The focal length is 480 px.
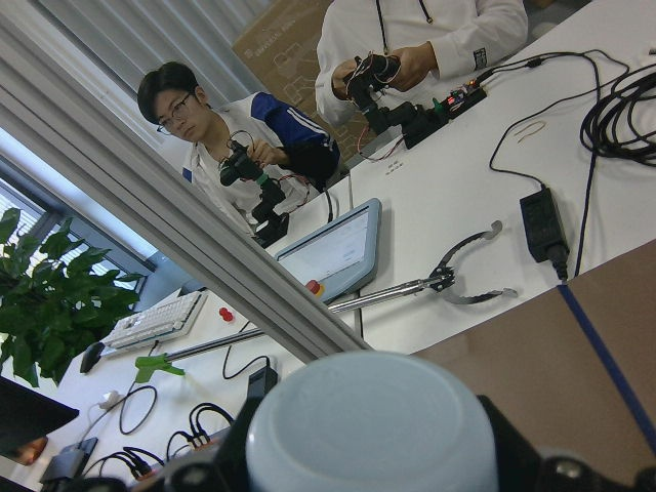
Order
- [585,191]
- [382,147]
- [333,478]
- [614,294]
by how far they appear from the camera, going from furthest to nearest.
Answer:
[382,147] > [585,191] > [614,294] > [333,478]

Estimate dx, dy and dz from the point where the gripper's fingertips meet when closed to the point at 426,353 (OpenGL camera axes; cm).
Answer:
(10.3, -6.9, -40.4)

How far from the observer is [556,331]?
48.0cm

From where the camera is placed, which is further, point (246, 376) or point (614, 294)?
point (246, 376)

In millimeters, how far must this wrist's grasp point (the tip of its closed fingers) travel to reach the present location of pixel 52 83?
339

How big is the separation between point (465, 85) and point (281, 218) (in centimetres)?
54.1

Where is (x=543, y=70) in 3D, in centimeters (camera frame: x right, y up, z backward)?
(41.7, 34.4, -92.9)

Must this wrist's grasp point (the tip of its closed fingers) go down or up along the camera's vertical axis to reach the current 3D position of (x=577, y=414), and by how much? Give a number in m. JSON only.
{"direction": "down", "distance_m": 0.090}

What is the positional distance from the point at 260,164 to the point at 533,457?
4.542ft

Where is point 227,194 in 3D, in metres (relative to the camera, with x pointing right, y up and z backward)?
(-0.346, 0.174, -1.601)

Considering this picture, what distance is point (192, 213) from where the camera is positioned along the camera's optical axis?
41.8 cm

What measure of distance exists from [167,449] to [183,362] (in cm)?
27.8

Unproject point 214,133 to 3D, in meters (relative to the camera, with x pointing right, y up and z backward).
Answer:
(-0.360, 0.351, -1.489)

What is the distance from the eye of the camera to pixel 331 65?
1.42 metres

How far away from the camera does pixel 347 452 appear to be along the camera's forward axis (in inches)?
4.20

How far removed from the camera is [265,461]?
0.353 feet

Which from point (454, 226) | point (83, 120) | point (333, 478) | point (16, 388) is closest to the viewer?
point (333, 478)

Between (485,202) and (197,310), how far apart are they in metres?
0.77

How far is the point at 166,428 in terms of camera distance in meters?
0.97

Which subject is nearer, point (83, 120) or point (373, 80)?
point (83, 120)

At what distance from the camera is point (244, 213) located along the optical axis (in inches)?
64.14

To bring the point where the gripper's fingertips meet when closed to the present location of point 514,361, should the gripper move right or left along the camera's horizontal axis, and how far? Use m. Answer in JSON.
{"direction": "right", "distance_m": 0.177}

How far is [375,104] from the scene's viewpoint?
1080mm

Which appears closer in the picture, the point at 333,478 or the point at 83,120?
the point at 333,478

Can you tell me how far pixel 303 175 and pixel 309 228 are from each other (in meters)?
0.47

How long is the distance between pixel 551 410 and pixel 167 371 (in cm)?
82.0

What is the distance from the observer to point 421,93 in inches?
51.33
